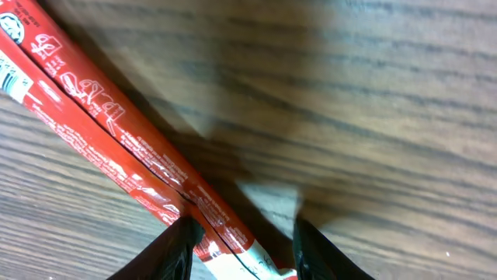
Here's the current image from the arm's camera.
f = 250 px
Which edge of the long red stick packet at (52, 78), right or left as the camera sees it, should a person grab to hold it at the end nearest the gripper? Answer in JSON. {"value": "right"}
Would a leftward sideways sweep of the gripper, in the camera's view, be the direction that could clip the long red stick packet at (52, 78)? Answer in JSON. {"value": "yes"}
